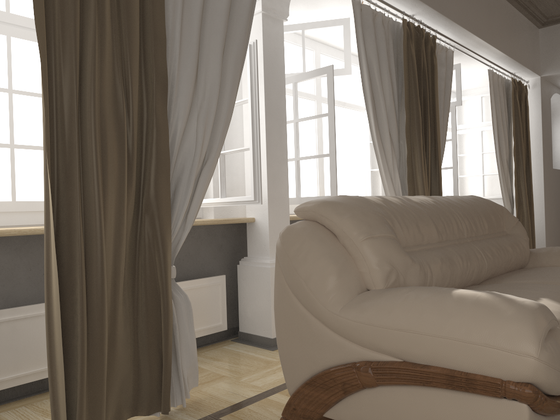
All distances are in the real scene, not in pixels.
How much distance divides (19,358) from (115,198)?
98 centimetres

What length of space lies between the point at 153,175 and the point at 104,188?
23cm

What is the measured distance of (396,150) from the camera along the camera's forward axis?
11.5ft

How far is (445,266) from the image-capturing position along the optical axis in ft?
6.73

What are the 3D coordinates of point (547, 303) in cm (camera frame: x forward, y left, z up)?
(176, -97, -34)

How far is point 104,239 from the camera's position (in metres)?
1.74

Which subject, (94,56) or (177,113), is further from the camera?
(177,113)

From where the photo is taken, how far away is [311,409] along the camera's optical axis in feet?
5.86

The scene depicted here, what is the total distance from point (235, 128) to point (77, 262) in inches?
72.8

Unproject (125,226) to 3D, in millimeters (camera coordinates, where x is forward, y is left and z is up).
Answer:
(1862, 593, -62)

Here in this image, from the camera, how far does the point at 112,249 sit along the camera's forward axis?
1820mm

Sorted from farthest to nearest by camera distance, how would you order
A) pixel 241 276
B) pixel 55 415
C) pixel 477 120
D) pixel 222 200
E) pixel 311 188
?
pixel 477 120 > pixel 311 188 > pixel 241 276 > pixel 222 200 > pixel 55 415

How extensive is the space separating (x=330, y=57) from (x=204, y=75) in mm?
2374

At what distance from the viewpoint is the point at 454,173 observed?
185 inches

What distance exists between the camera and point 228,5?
2313 millimetres

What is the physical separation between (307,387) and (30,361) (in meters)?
1.32

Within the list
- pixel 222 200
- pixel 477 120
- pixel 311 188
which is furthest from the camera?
pixel 477 120

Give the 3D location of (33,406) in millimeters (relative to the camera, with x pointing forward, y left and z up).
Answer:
(2176, 1108, -880)

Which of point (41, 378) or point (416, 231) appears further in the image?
point (41, 378)

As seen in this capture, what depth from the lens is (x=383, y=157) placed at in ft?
11.1

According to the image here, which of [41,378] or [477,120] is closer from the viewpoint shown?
[41,378]

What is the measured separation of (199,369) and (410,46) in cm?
263

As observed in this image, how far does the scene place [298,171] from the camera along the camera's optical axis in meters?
3.45
